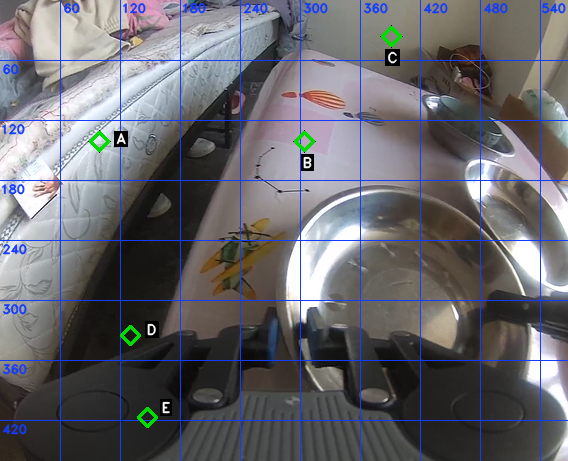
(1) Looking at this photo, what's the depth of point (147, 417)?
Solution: 1.8 in
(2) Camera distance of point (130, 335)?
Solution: 22.4 in
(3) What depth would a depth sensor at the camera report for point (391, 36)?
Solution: 55.1 in
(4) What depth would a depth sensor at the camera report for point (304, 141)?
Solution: 12.1 in
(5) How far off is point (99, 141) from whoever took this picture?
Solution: 14.1 in
